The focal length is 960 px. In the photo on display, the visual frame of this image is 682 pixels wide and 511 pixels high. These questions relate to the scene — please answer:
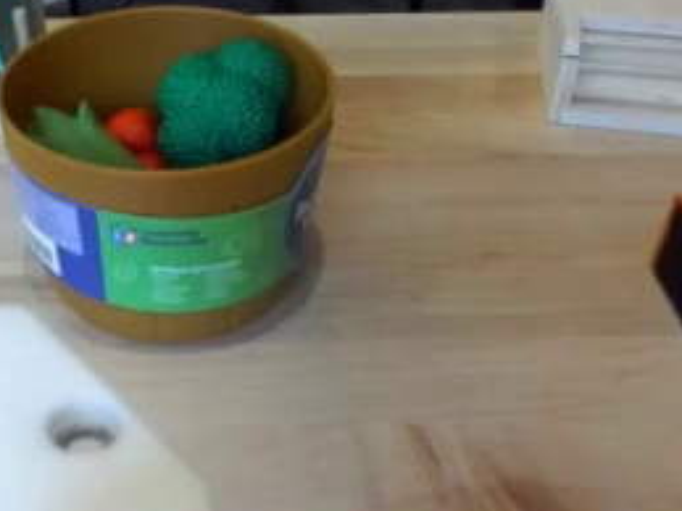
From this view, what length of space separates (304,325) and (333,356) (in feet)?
0.07

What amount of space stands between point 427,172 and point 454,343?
0.421 ft

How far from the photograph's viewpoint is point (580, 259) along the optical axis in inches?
18.53

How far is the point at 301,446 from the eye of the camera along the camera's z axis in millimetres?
372

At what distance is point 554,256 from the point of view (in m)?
0.47

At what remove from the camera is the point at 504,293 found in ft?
1.47

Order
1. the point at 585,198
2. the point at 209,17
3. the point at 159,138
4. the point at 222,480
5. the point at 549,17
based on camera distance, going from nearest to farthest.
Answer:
1. the point at 222,480
2. the point at 159,138
3. the point at 209,17
4. the point at 585,198
5. the point at 549,17

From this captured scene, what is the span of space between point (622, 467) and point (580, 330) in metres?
0.07

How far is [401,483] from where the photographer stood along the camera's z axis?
0.36m

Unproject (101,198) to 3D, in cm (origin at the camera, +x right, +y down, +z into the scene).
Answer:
(-8.8, -2.1, 34.3)

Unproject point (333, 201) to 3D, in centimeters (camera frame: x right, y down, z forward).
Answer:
(-0.5, -2.8, 49.4)

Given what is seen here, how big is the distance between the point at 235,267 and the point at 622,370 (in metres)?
0.17

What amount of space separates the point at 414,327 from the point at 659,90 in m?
0.24

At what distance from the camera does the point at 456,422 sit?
0.39 m

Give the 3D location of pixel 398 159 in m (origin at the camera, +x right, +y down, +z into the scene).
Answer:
(0.031, -0.053, 0.527)

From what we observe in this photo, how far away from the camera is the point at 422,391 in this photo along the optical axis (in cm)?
39.9

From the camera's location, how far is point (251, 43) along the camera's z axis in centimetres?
41.3

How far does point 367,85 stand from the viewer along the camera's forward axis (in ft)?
1.93

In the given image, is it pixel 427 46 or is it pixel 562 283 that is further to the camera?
pixel 427 46

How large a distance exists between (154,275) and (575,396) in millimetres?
175

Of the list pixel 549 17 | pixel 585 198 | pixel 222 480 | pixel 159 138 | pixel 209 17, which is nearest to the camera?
pixel 222 480

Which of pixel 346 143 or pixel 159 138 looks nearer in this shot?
pixel 159 138
